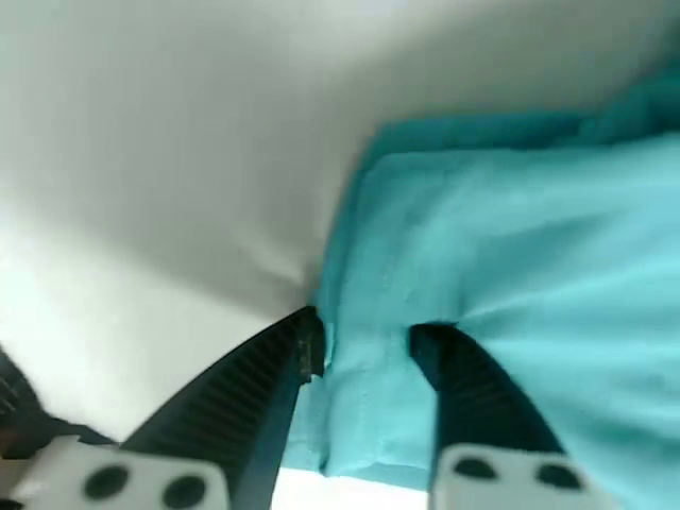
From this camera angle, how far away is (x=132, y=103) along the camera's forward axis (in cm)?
7.4

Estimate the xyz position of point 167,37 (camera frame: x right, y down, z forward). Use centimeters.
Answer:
(-2.6, -3.0, 6.7)

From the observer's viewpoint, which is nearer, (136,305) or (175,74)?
(175,74)

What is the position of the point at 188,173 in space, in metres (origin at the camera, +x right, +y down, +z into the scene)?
(-0.027, -0.014, 0.080)

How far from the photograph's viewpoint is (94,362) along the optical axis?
0.124 m

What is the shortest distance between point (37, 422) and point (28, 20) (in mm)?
129

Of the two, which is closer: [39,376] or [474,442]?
[474,442]

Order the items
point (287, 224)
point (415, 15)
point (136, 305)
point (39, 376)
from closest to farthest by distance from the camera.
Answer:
point (415, 15), point (287, 224), point (136, 305), point (39, 376)

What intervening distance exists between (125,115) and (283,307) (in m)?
0.045

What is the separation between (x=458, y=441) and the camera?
0.084 metres

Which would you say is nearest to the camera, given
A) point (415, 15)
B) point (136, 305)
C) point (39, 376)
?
point (415, 15)

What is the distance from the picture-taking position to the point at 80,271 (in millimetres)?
103

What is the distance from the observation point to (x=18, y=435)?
0.156 metres

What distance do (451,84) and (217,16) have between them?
3.3 cm

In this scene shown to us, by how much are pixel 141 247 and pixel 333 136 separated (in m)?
0.047

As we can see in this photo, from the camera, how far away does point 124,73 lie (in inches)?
2.81

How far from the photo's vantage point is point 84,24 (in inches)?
2.66

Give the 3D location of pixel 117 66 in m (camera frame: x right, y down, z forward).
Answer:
(-0.034, -0.028, 0.071)

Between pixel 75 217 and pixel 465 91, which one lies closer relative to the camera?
pixel 465 91

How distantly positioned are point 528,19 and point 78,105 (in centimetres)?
6.8

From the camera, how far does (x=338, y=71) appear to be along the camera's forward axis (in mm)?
68

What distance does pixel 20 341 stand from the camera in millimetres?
124
